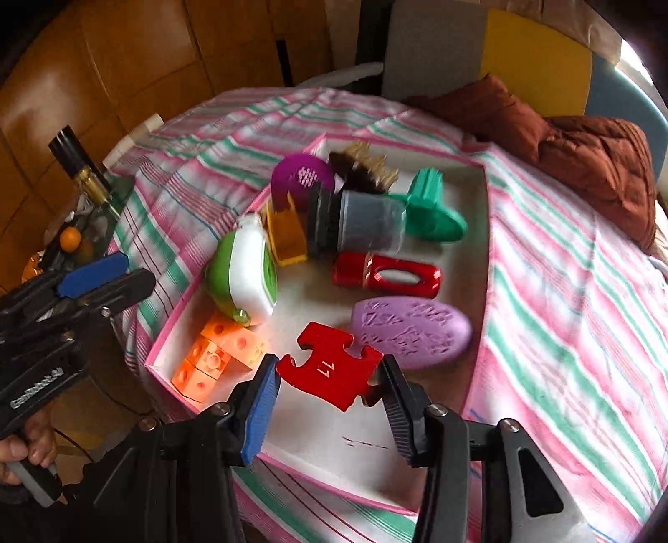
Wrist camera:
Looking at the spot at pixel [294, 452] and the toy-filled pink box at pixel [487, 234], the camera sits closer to the spot at pixel [294, 452].
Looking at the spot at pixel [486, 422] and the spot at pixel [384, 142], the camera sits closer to the spot at pixel [486, 422].
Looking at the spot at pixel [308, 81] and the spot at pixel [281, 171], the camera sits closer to the spot at pixel [281, 171].
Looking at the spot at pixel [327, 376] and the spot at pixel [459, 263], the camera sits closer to the spot at pixel [327, 376].
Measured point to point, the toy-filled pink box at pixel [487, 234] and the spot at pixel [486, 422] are 13.3cm apart.
